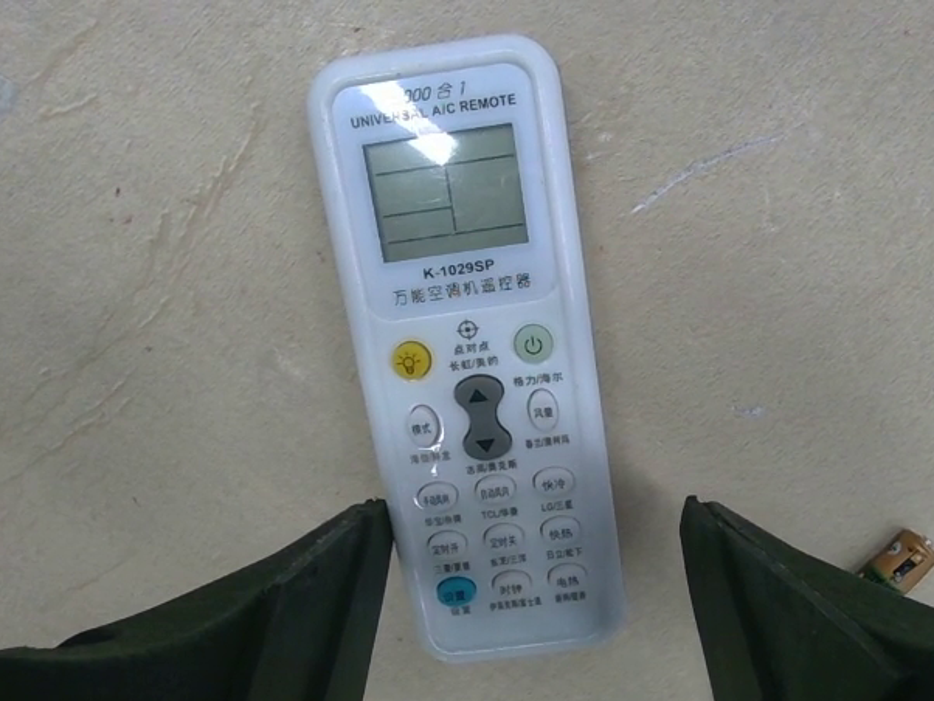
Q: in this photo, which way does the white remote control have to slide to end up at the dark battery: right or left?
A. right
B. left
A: A
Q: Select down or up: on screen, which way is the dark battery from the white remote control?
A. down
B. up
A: A
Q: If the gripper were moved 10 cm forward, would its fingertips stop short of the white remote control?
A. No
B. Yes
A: A
